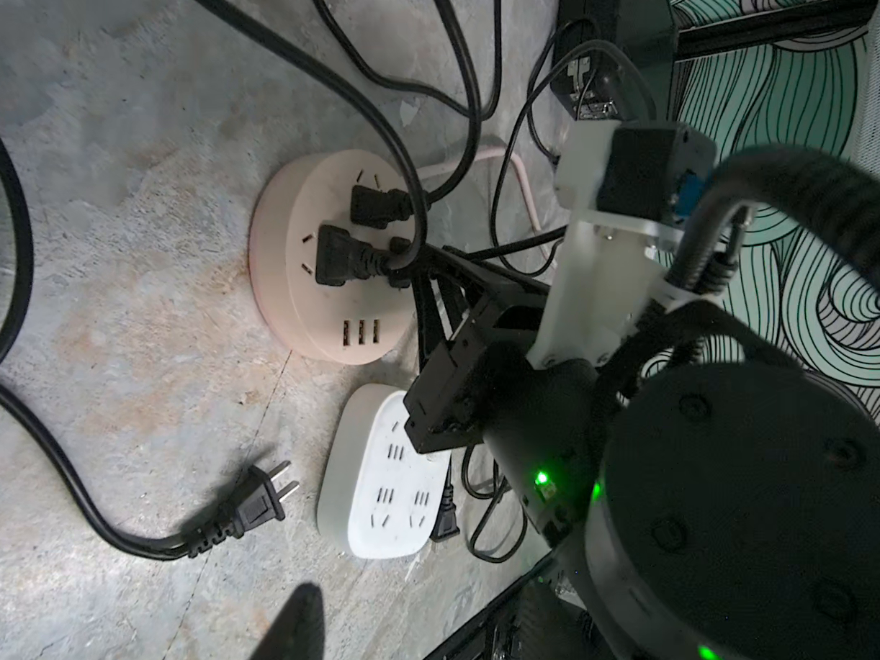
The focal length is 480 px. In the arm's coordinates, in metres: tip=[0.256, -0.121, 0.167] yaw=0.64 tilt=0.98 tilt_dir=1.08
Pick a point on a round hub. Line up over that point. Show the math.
Round hub: pixel (282, 214)
Spot straight below the gripper: (93, 436)
Error right in the picture: about 0.078 m
Error up in the picture: about 0.084 m
Picture right, in the arm's axes = (cos(yaw), sin(yaw)) = (cos(0.64), sin(0.64)) = (0.802, 0.597)
Picture up, in the arm's axes = (-sin(yaw), cos(yaw)) = (-0.597, 0.802)
Move = error right * picture right + error up * picture up = 0.078 * (0.802, 0.597) + 0.084 * (-0.597, 0.802) = (0.012, 0.114) m
New position = tip + move = (0.256, -0.121) + (0.012, 0.114) = (0.268, -0.007) m
Distance to move = sqrt(0.012^2 + 0.114^2) = 0.115 m
Lined up before moving (within 0.02 m)? 0.115 >= 0.02, so no
